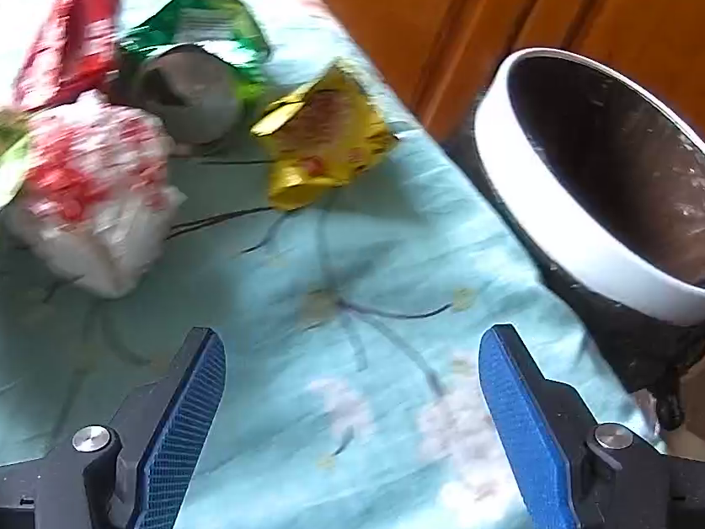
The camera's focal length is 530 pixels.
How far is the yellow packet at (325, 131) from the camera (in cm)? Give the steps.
Real size ≈ 4.9 cm
Edge pixels: (271, 167), (370, 102)
Size in the image = √((370 − 271)² + (167 − 102)²) = 118 px
Distance = focal length × real size / size in the image = 530 × 4.9 / 118 = 22.0 cm
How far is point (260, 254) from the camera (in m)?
0.20
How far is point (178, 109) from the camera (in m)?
0.21
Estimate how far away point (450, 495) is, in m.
0.15
